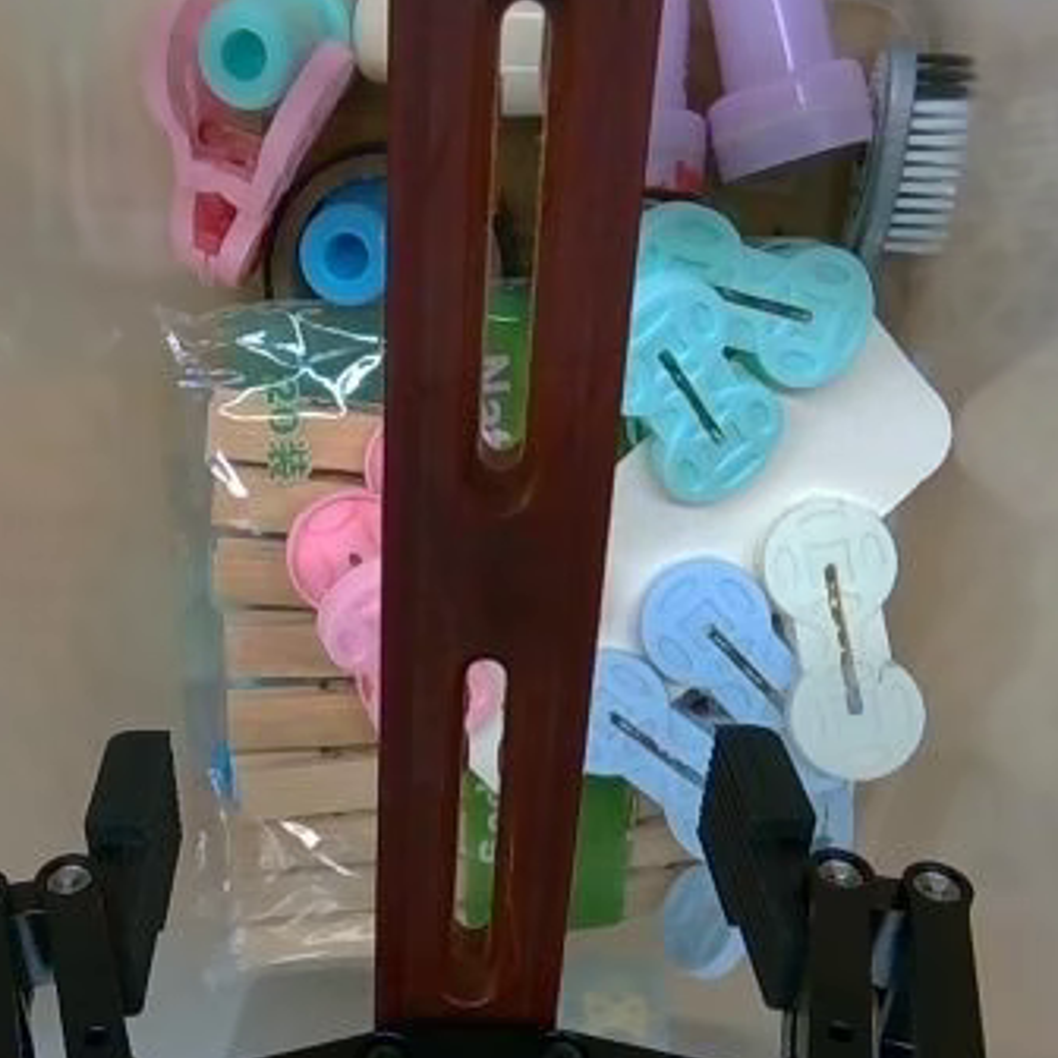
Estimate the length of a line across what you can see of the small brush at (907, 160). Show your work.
True size ≈ 1.8 cm
Endpoints: (869, 154), (962, 169)
Size in the image = sqrt((962 - 869)^2 + (169 - 154)^2) = 94 px
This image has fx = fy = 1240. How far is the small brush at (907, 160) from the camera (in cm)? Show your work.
Distance = focal length * true size / size in the image = 1240 * 1.8 / 94 = 23.7 cm
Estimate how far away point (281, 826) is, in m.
0.288
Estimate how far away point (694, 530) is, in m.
0.257
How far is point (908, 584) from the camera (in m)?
0.271
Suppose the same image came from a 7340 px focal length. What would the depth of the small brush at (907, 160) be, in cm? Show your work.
Distance = focal length * true size / size in the image = 7340 * 1.8 / 94 = 140.6 cm
